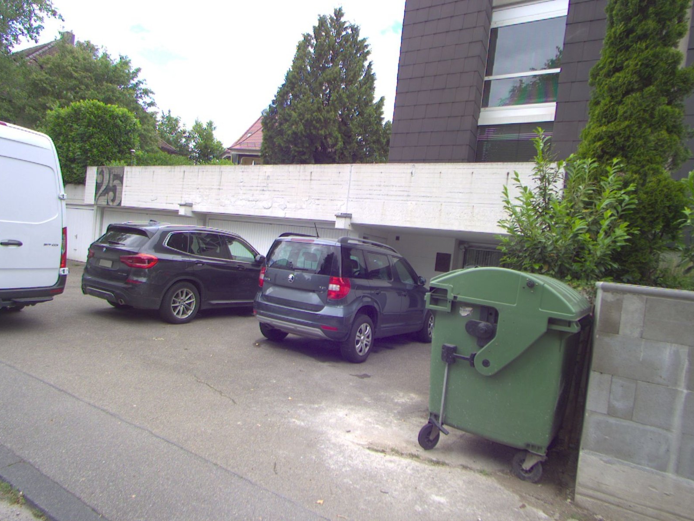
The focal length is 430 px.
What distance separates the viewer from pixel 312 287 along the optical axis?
5.70m

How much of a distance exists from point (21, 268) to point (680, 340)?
686 cm

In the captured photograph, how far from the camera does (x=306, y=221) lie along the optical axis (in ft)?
35.7

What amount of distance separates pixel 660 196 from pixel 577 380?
1988 millimetres

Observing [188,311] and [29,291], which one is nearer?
[29,291]

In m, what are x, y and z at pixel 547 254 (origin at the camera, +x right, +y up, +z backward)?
(1.96, 0.06, -4.30)

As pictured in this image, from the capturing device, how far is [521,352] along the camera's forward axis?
2938 millimetres

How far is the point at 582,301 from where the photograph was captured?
335 centimetres

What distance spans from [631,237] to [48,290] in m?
7.12

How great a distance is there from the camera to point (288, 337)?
279 inches

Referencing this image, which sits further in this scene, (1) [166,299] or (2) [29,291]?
(1) [166,299]

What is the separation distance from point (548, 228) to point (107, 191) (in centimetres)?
1450

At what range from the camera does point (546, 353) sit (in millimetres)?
2938

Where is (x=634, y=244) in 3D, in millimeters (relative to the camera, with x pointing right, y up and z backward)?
(2865, 155, -4406)

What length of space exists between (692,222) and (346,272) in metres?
3.64

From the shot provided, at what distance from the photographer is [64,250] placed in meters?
5.98

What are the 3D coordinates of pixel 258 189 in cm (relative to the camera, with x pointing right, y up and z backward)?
(-237, 180, -1131)

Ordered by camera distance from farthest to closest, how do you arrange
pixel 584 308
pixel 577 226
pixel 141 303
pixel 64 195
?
1. pixel 141 303
2. pixel 64 195
3. pixel 577 226
4. pixel 584 308

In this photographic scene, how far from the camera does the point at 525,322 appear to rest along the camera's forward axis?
2934 millimetres

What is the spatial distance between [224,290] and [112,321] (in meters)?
1.92

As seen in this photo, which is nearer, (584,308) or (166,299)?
(584,308)

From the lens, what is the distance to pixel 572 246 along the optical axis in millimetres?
4189

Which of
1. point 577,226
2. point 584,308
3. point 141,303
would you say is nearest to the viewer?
point 584,308
